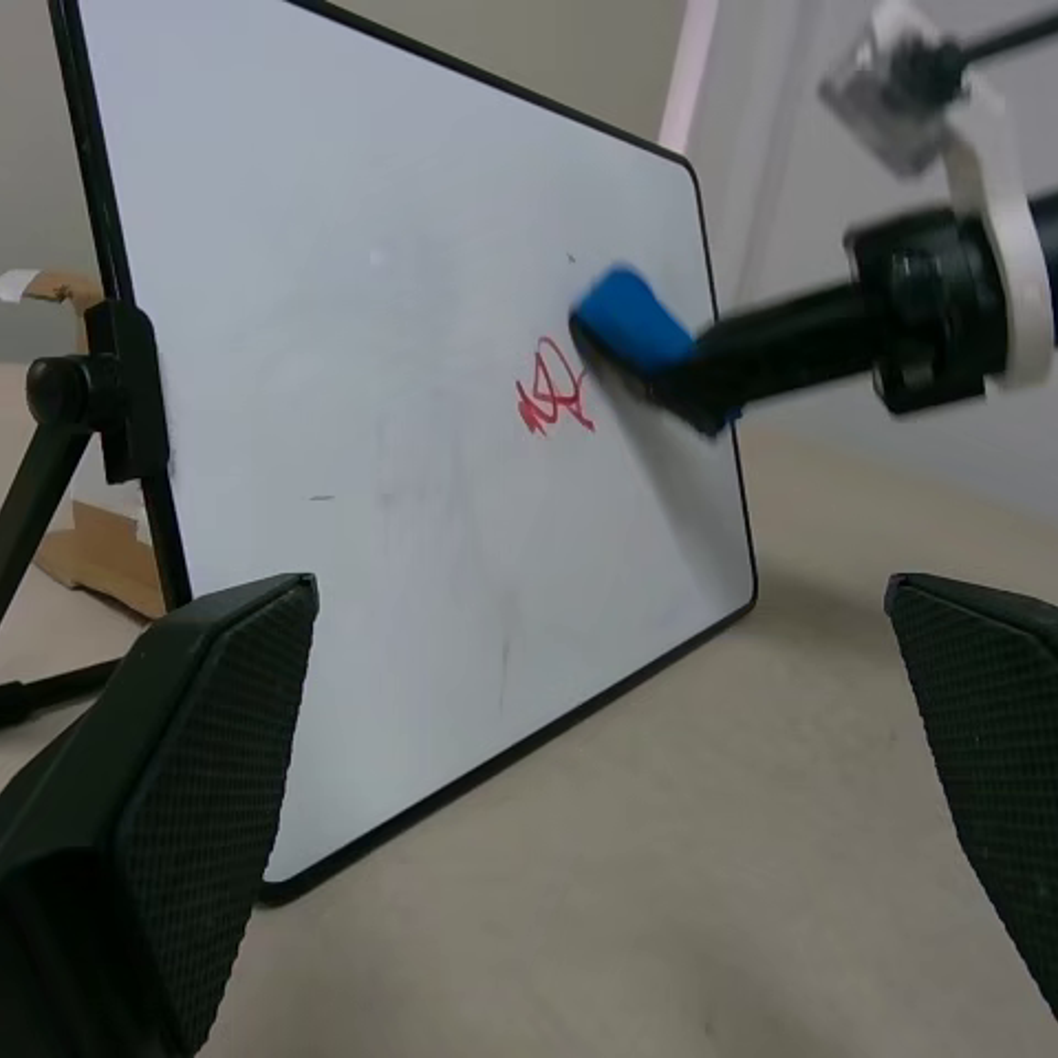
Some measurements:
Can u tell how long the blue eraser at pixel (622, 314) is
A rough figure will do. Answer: 36 millimeters
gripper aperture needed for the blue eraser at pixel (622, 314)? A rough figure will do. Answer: 25 millimeters
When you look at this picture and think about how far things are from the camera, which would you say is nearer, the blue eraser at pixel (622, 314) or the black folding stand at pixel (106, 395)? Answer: the black folding stand
